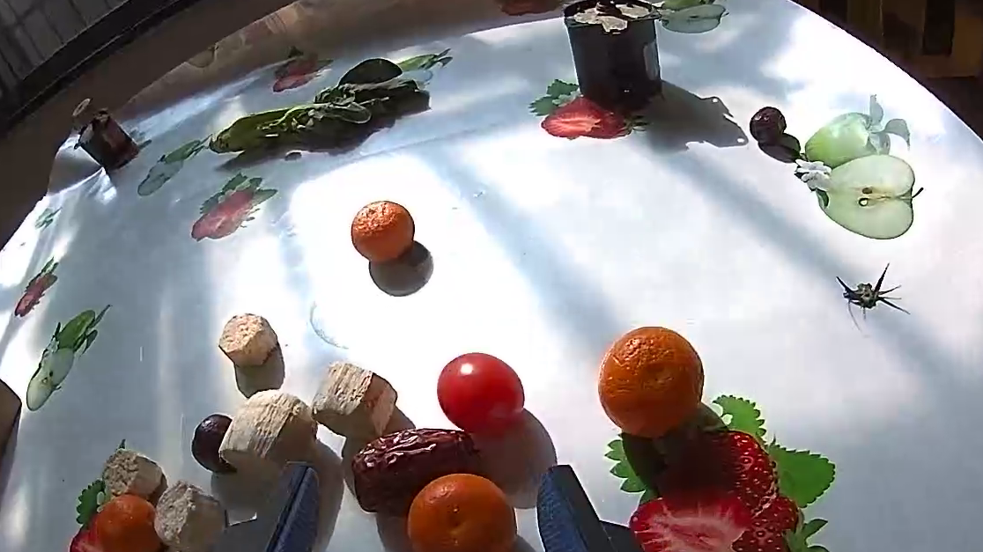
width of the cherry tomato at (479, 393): 1.2 in.
